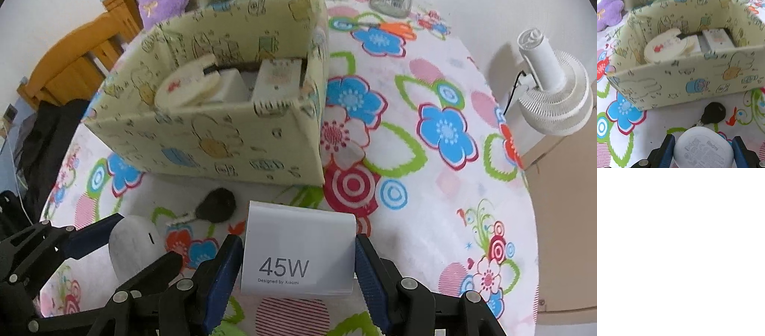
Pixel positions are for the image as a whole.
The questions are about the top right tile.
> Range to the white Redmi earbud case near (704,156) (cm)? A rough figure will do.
The camera is 9 centimetres from the white Redmi earbud case near (704,156).
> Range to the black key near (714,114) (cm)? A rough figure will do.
The camera is 18 centimetres from the black key near (714,114).
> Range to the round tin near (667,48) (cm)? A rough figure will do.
The camera is 20 centimetres from the round tin near (667,48).
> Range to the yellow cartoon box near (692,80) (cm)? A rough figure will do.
The camera is 15 centimetres from the yellow cartoon box near (692,80).
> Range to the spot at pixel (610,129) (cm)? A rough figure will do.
The camera is 20 centimetres from the spot at pixel (610,129).
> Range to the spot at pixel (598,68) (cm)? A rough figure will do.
The camera is 29 centimetres from the spot at pixel (598,68).
